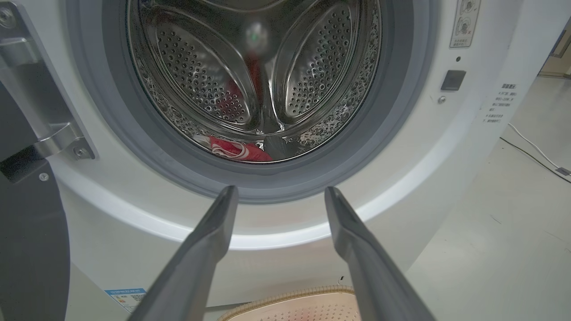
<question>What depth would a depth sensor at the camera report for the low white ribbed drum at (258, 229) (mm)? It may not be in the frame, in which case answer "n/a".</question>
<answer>n/a</answer>
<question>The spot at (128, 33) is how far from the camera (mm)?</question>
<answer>199</answer>
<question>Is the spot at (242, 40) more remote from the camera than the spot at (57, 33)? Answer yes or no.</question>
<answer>yes</answer>
